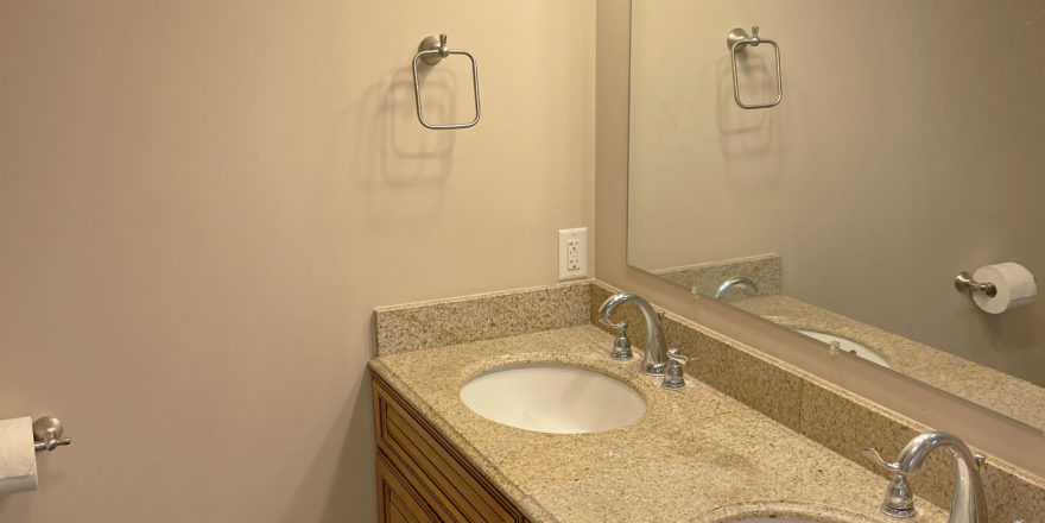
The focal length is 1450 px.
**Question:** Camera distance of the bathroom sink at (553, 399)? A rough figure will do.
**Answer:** About 303 centimeters from the camera.

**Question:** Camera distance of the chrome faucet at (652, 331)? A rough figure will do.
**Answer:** About 291 centimeters from the camera.

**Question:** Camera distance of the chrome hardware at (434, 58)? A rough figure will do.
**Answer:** About 294 centimeters from the camera.

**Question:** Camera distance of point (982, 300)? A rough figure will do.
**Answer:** About 232 centimeters from the camera.

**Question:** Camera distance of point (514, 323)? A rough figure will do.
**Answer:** About 317 centimeters from the camera.

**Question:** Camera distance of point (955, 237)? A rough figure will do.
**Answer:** About 234 centimeters from the camera.

